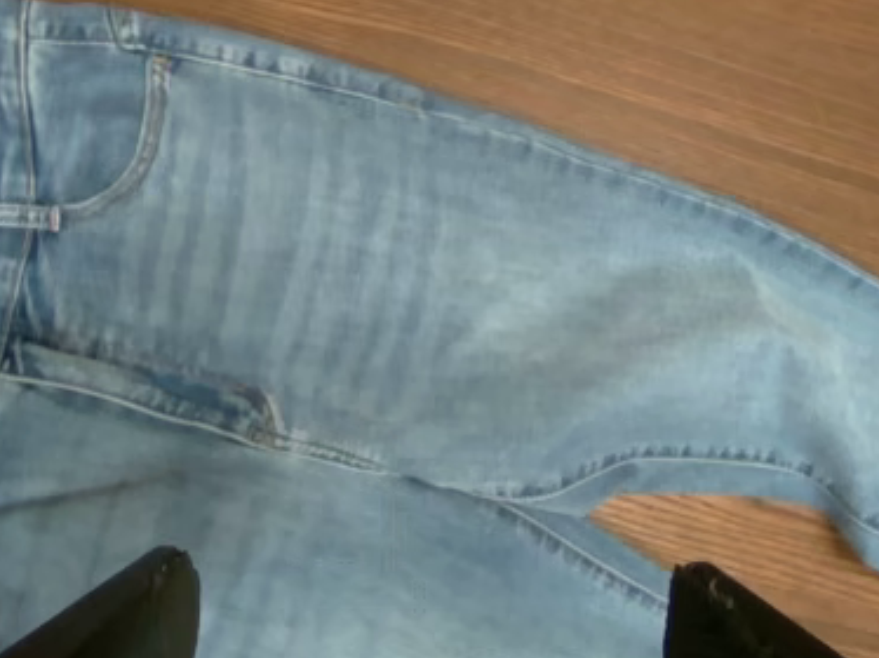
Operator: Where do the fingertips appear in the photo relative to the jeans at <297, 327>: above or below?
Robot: In the photo, the fingertips are below the jeans at <297, 327>.
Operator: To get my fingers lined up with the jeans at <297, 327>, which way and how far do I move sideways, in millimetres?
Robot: Roughly 77 mm to the left.
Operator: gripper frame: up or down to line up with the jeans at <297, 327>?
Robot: Go down.
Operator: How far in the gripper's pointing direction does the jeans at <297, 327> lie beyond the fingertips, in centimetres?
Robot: 30.6 cm.
